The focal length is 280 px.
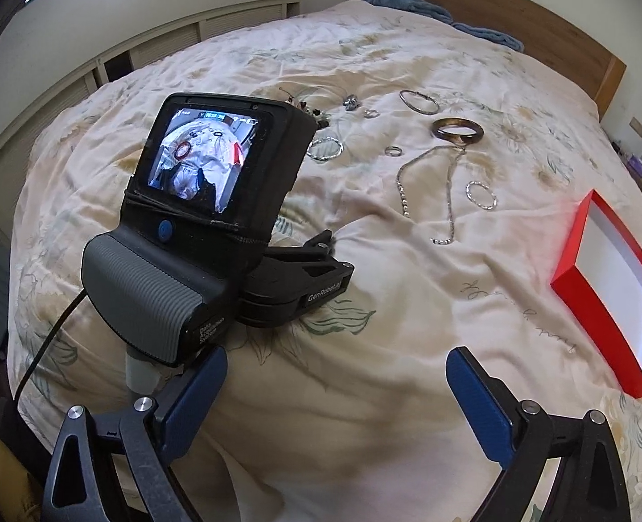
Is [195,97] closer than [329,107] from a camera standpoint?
Yes

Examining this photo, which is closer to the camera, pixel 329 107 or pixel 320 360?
pixel 320 360

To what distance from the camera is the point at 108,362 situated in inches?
4.90

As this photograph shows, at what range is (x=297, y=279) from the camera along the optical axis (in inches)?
5.59

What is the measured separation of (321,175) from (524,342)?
0.23 metres

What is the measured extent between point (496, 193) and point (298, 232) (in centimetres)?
22.7

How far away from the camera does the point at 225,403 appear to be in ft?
0.46

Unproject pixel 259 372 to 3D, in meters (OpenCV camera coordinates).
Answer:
(-0.037, 0.065, 0.150)

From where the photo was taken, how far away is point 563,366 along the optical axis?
0.488 feet

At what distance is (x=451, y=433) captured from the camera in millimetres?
125

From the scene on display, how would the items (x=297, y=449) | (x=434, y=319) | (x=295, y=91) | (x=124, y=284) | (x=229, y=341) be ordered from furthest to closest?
(x=295, y=91), (x=434, y=319), (x=229, y=341), (x=297, y=449), (x=124, y=284)

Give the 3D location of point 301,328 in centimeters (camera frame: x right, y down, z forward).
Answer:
(-1.1, 3.7, 15.0)

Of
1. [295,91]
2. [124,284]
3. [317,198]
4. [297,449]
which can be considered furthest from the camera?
[295,91]

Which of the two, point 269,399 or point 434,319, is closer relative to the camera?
point 269,399

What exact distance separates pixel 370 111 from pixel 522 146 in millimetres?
252

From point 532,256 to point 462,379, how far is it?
0.21 metres

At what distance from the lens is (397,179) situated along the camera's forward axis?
0.822 ft

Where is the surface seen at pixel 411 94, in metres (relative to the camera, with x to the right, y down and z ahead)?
(0.150, -0.287, 0.390)

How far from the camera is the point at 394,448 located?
0.410 ft

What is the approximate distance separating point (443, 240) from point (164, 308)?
0.725 ft

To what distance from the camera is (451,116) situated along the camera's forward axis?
0.36 meters

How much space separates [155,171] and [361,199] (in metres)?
0.17

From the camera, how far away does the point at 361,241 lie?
0.716ft
